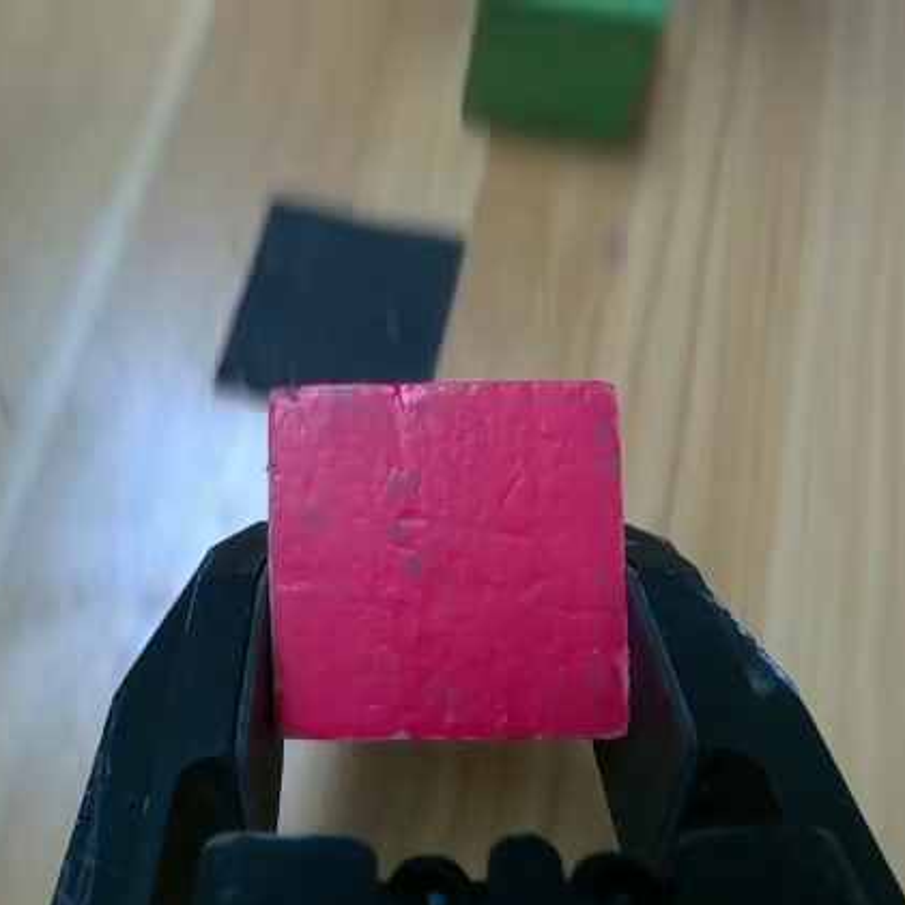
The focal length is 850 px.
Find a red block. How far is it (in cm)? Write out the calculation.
Pixel: (448, 564)
Edges: (444, 384), (450, 740)
Size in pixels = √((450 − 444)² + (740 − 384)²) = 356 px
Physical size ≈ 4.2 cm
Depth = focal length × physical size / size in pixels = 850 × 4.2 / 356 = 10.0 cm
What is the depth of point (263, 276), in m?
0.19
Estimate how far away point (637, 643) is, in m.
0.10
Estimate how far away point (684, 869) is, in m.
0.06
